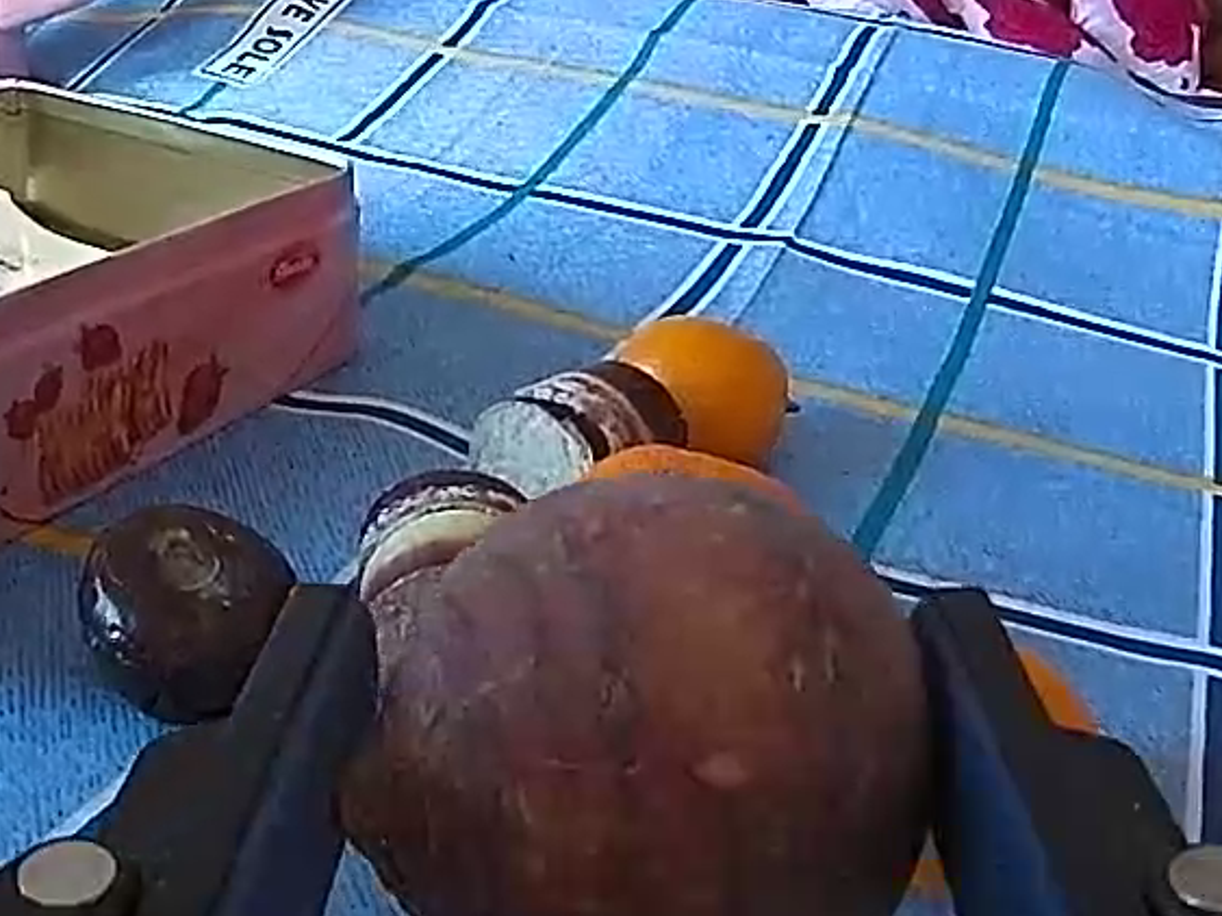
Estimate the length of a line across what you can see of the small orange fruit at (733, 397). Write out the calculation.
Physical size ≈ 3.6 cm
Edges: (663, 317), (773, 443)
Apparent size = √((773 − 663)² + (443 − 317)²) = 167 px
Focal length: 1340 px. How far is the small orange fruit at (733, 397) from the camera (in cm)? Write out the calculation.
Depth = focal length × physical size ÷ apparent size = 1340 × 3.6 ÷ 167 = 28.9 cm
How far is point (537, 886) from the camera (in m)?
0.089
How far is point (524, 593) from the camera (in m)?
0.101
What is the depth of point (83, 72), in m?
0.549
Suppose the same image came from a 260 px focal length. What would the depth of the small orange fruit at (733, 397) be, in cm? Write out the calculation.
Depth = focal length × physical size ÷ apparent size = 260 × 3.6 ÷ 167 = 5.6 cm
